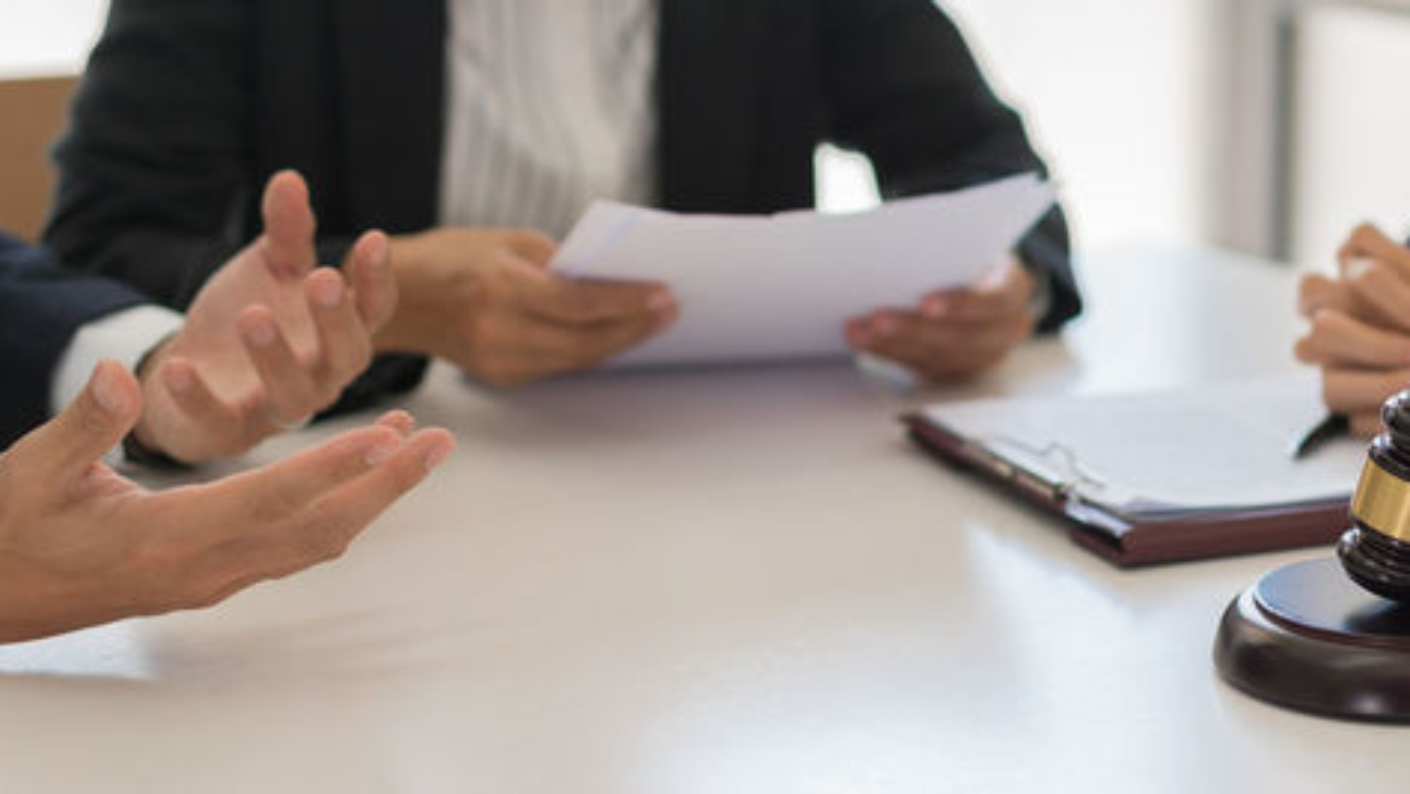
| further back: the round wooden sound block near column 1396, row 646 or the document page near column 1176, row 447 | the document page |
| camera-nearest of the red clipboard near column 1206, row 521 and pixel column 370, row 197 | the red clipboard near column 1206, row 521 |
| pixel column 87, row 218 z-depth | 1.61 m |
